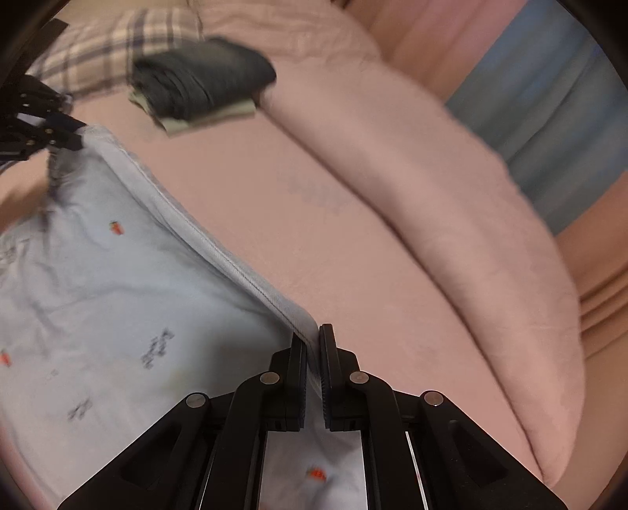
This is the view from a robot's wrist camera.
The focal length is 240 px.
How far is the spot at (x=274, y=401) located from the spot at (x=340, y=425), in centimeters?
2.2
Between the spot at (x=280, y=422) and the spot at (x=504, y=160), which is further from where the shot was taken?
spot at (x=504, y=160)
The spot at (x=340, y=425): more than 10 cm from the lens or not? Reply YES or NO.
NO
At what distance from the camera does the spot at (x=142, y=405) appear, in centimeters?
8.2
